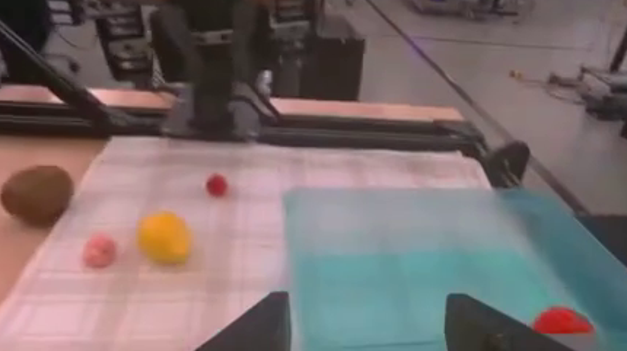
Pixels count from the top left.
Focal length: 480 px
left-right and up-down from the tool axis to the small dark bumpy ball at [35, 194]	left: 27.5 centimeters / down: 5.7 centimeters
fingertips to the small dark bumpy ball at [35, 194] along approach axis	33.6 centimeters
